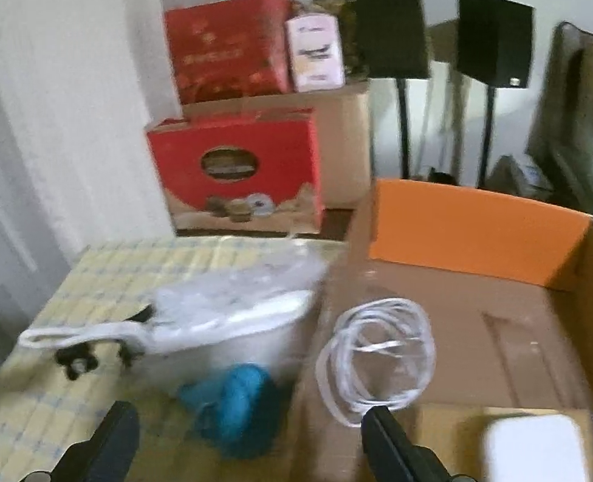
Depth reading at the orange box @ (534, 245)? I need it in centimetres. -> 32.0
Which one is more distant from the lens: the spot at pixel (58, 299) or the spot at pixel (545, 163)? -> spot at pixel (545, 163)
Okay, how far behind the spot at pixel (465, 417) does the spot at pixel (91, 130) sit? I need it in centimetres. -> 29.2
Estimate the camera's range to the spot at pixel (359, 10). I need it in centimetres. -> 63.9
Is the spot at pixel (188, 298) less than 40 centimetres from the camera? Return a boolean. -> true
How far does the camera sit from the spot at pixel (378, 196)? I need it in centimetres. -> 34.7
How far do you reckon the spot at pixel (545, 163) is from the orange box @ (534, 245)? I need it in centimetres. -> 71.8
